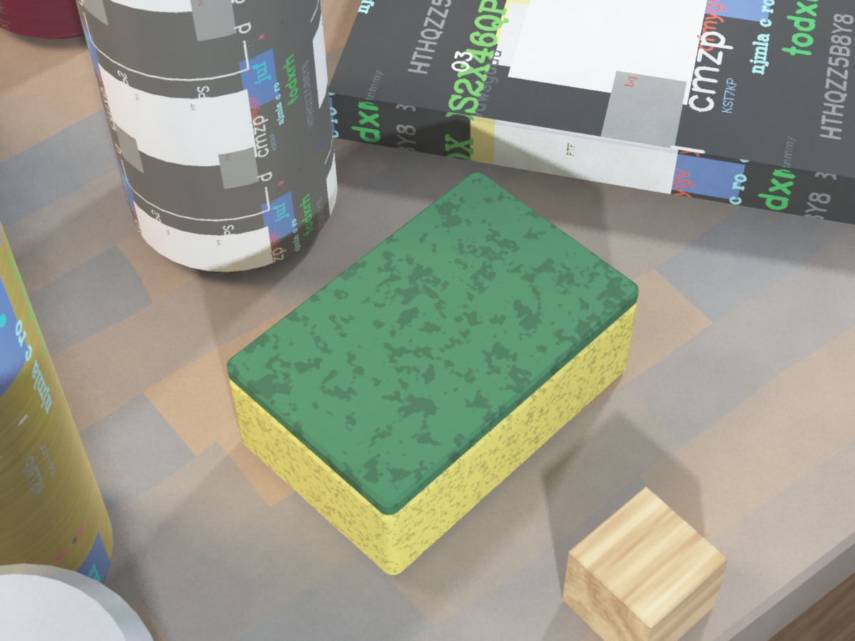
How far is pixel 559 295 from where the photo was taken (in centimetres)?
40.5

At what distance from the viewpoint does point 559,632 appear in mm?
389

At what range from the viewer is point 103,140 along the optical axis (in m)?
0.495

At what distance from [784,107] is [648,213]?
2.11 inches

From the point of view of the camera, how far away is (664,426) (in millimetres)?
426

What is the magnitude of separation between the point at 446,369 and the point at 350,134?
4.98 inches

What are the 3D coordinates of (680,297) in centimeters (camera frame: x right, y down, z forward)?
(7.5, -0.7, 45.3)

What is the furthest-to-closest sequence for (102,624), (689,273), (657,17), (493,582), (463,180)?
(657,17) > (689,273) > (463,180) > (493,582) > (102,624)

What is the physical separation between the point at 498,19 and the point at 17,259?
172 mm

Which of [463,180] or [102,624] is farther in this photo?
[463,180]

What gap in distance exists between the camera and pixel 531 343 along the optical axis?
396mm

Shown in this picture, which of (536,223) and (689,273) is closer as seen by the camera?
(536,223)

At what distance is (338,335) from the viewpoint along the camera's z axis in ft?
1.308

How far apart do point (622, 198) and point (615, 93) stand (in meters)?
0.033

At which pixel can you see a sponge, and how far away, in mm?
(432, 368), 392 mm

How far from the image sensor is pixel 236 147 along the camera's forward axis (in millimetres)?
412

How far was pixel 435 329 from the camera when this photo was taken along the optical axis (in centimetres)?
39.9

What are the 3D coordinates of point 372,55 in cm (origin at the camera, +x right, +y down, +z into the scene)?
(-1.8, -8.5, 48.9)
